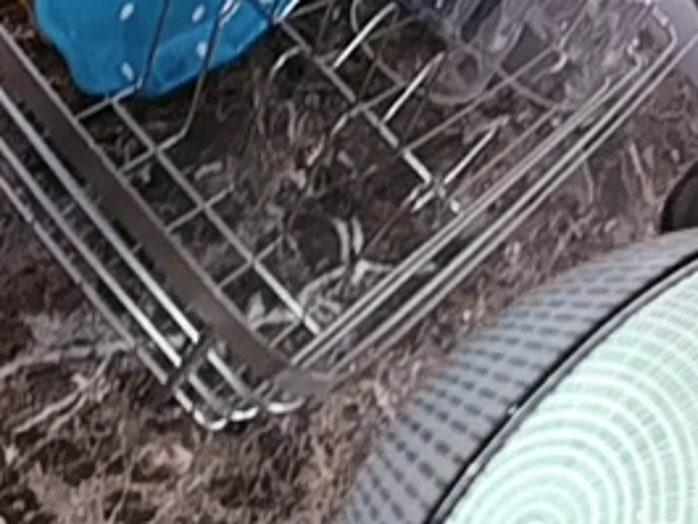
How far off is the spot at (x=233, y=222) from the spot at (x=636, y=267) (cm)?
Approx. 31.3 cm
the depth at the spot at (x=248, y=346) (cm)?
Approx. 23.8 cm
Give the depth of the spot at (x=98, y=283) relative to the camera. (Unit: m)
Approx. 0.345 m
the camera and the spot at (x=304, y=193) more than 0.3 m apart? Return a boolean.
True
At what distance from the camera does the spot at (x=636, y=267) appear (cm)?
Approx. 8.9 cm
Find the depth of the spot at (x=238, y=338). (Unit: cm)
Approx. 23.7 cm
